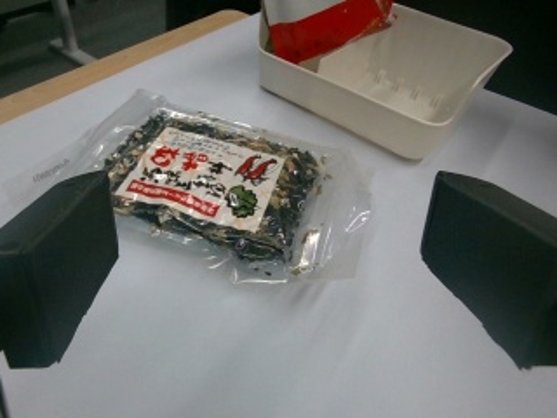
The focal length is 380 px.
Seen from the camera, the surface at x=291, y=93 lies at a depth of 42.5 cm.
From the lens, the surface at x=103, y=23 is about 196.4 cm away.
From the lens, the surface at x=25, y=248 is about 5.9 cm away.
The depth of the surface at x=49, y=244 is 6.5 cm.
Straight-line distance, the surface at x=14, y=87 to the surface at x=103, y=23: 71.7 cm.
